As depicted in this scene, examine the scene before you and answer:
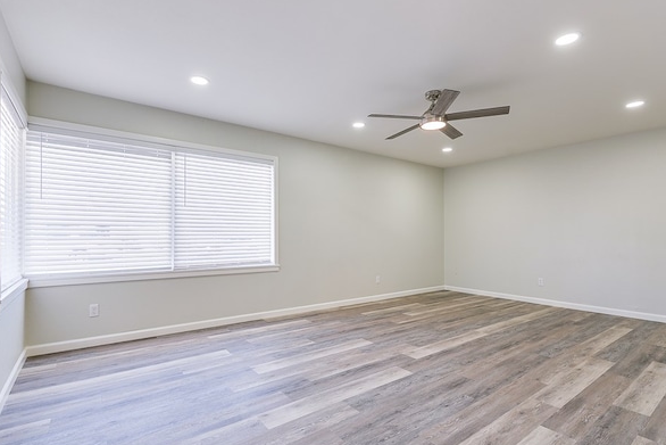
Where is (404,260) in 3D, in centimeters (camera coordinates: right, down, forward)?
(138, 73, 640)

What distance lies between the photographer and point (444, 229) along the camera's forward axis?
718 centimetres

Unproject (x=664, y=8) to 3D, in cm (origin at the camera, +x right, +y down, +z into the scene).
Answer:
(213, -137, 213)

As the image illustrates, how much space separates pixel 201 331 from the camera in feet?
13.3

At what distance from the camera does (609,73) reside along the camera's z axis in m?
2.96

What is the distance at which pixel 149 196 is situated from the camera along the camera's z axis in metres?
3.89

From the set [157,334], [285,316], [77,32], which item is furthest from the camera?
[285,316]

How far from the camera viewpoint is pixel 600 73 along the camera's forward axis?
9.72ft

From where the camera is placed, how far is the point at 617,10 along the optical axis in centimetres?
215

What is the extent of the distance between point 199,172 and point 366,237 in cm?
290

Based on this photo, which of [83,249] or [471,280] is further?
[471,280]

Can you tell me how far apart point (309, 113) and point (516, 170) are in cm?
413

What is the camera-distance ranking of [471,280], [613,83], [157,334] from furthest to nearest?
[471,280] → [157,334] → [613,83]

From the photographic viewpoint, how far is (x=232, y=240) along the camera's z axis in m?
4.50

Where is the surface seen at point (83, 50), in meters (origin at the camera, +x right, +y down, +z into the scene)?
(-2.01, -1.38, 2.75)

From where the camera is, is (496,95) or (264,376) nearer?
(264,376)

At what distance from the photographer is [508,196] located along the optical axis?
6.12 meters

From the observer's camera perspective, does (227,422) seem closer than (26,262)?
Yes

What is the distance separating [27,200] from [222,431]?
9.72 ft

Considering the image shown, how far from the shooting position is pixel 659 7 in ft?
6.95

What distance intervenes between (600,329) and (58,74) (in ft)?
21.5

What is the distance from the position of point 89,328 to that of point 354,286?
3598 millimetres

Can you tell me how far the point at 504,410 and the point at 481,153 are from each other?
4.67 metres
